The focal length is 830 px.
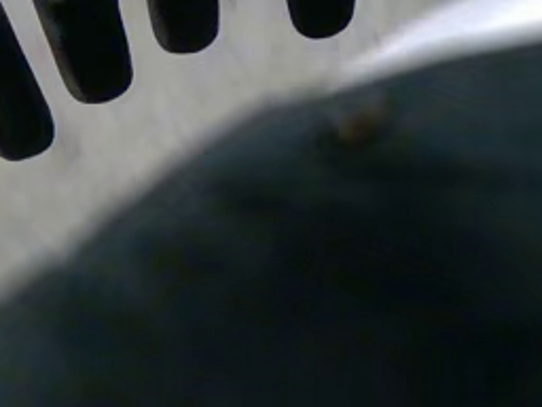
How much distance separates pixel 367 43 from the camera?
83.9cm

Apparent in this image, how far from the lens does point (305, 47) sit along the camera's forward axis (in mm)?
792

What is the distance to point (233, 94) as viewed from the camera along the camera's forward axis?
0.748m

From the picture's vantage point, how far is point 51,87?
65.2 centimetres

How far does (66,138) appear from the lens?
0.658 meters

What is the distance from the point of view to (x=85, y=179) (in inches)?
26.17

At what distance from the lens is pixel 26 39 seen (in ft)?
2.105
